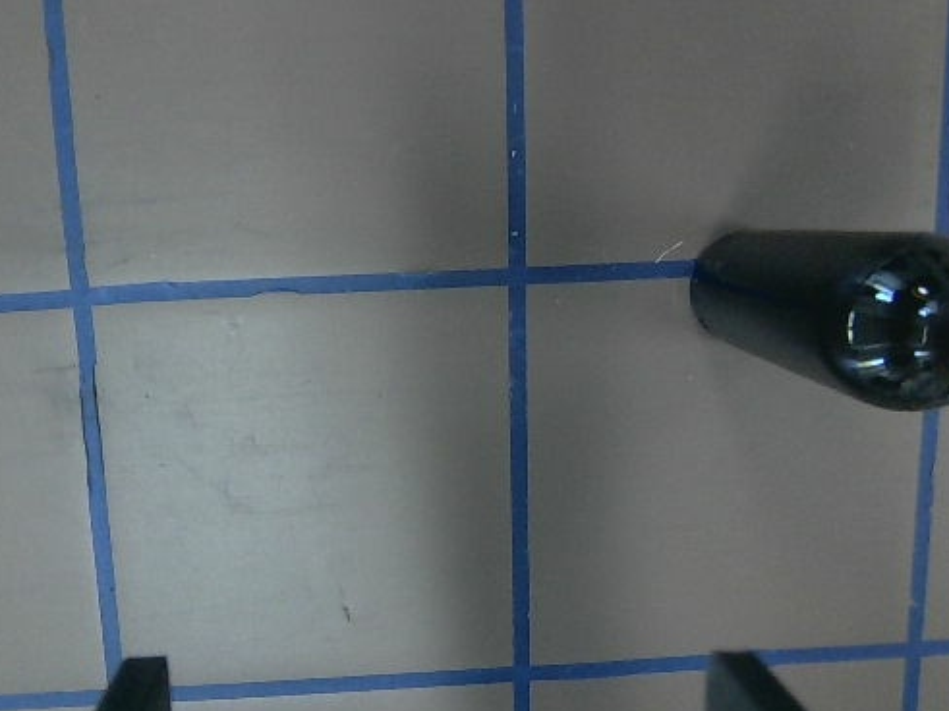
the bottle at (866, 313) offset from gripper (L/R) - right 18.1 cm
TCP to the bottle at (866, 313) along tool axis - 18.9 cm
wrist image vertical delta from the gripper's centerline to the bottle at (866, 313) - up 5.4 cm
